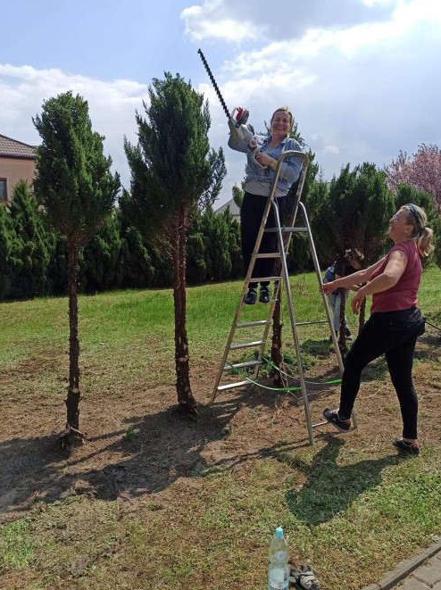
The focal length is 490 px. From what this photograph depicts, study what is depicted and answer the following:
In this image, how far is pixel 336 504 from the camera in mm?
3499

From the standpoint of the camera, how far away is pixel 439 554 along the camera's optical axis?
10.0 ft

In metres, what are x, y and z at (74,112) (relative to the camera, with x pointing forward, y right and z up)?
(4.29, -1.26, 1.58)

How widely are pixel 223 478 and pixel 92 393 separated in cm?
251

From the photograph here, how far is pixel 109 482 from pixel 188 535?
942 mm

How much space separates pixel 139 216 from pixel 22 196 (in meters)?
11.8

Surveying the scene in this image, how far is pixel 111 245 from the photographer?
52.6ft

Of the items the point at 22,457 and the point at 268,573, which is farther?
the point at 22,457

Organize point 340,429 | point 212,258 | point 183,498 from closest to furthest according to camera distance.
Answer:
point 183,498
point 340,429
point 212,258

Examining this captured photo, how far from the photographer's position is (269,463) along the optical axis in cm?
411

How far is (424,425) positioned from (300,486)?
185 cm

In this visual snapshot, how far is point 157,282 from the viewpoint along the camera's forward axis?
17.6m

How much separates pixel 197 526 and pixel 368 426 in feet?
7.63

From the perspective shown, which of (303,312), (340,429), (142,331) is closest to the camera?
(340,429)

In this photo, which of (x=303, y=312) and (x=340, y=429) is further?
(x=303, y=312)

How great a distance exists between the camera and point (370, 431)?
4773mm

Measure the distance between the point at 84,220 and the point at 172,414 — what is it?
2.16 metres

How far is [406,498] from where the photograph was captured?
11.8 feet

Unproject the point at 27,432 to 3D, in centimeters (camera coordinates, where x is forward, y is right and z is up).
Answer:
(473, -187, -133)

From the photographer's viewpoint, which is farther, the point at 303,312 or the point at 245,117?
the point at 303,312

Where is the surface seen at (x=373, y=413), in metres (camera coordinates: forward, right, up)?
(5.23, 1.64, -1.28)

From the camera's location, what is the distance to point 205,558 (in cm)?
296

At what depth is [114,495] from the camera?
12.0 ft
